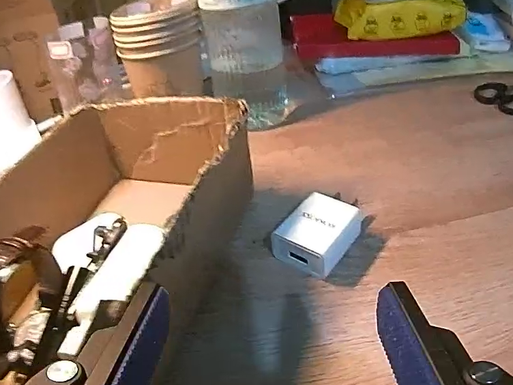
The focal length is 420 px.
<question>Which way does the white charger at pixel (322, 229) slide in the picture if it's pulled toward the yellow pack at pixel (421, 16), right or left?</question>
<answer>Right</answer>
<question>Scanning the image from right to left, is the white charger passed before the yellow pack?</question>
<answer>No</answer>
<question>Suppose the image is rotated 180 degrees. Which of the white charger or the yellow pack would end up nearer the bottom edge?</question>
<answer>The yellow pack</answer>
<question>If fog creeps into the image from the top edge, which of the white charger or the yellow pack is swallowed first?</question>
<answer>The yellow pack</answer>
